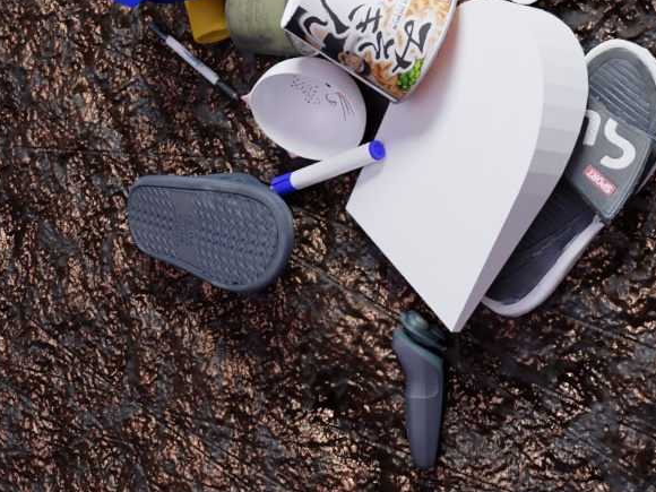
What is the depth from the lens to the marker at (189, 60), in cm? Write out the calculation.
Edge pixels: (149, 23), (237, 99)
True size parallel to the image plane ≈ 12.7 cm
Size in pixels = √((237 − 149)² + (99 − 23)²) = 116 px
Focal length ≈ 1040 px
Distance = focal length × true size / size in pixels = 1040 × 12.7 / 116 = 113.9 cm
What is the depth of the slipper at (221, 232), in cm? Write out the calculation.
Edge pixels: (129, 229), (293, 229)
True size parallel to the image plane ≈ 16.9 cm
Size in pixels = 293 − 129 = 164 px
Distance = focal length × true size / size in pixels = 1040 × 16.9 / 164 = 107.2 cm
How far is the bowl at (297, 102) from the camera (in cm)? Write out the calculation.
Edge pixels: (243, 98), (362, 98)
True size parallel to the image plane ≈ 11.6 cm
Size in pixels = 362 − 243 = 119 px
Distance = focal length × true size / size in pixels = 1040 × 11.6 / 119 = 101.4 cm
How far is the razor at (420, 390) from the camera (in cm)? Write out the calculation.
Edge pixels: (418, 312), (418, 468)
True size parallel to the image plane ≈ 14.3 cm
Size in pixels = 468 − 312 = 156 px
Distance = focal length × true size / size in pixels = 1040 × 14.3 / 156 = 95.3 cm
